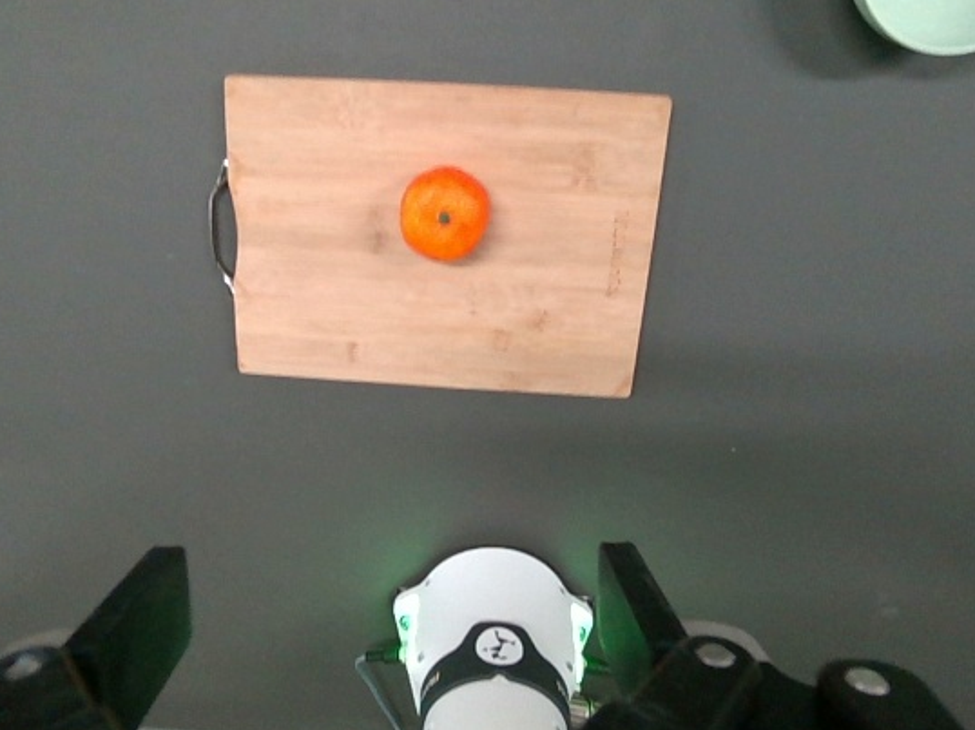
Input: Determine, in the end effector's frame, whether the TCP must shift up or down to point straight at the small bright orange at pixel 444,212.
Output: Move the gripper up.
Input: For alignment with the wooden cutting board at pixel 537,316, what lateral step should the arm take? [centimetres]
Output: Best guess: 8.7 centimetres to the right.
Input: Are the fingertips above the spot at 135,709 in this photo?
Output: Yes.
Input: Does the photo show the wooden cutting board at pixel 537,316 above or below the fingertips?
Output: In the photo, the wooden cutting board at pixel 537,316 is above the fingertips.
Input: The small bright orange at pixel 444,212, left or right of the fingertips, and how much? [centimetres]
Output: Roughly 1.3 centimetres to the right.
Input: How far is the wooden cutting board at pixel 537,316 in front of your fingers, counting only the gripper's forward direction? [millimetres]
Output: It's 402 millimetres.
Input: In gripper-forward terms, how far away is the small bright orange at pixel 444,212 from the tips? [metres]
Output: That'd be 0.332 metres.
